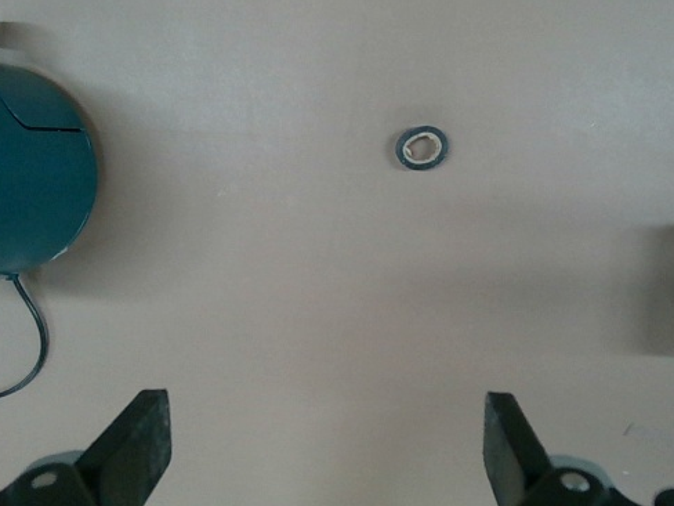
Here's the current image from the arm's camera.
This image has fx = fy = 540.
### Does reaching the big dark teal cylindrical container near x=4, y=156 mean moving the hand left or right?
left

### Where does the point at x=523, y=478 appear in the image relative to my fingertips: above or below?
below

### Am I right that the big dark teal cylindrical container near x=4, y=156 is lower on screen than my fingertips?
no

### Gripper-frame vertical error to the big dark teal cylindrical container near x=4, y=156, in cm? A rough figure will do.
9 centimetres up

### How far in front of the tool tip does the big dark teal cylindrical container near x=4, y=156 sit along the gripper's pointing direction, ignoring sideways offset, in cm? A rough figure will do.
about 29 centimetres

